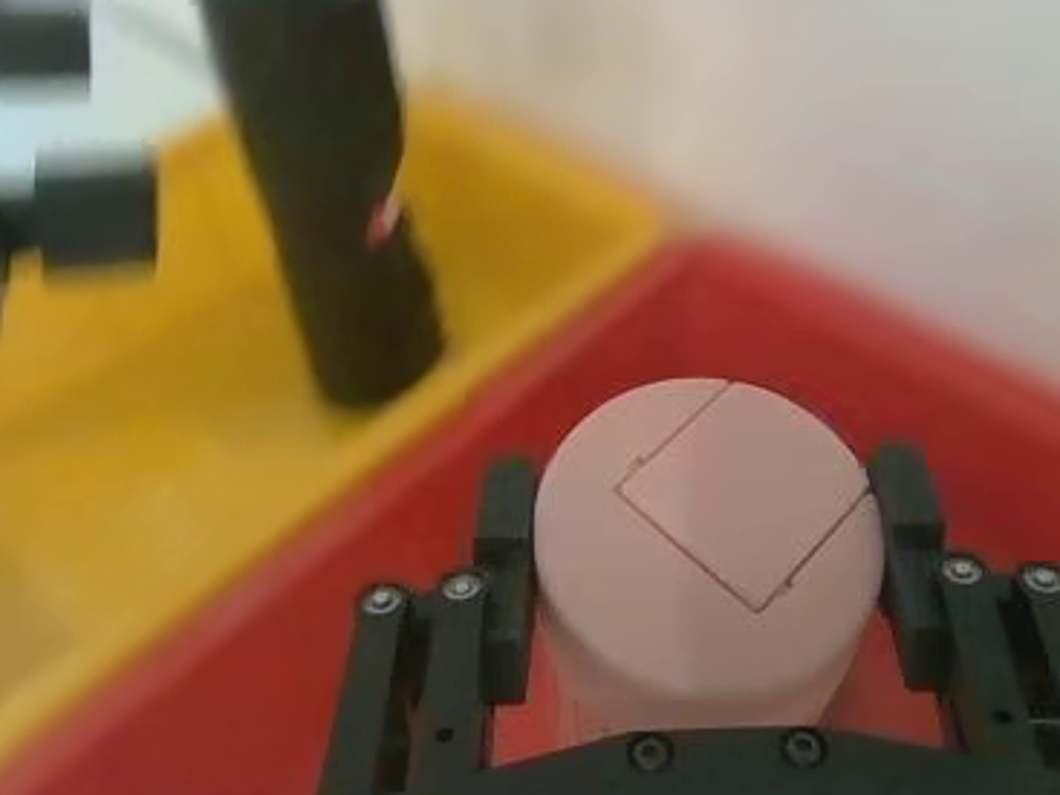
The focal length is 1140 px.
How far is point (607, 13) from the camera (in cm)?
37.9
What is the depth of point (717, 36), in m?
0.36
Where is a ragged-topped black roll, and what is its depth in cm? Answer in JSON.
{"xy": [287, 13], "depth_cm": 25.9}
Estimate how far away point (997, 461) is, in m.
0.30
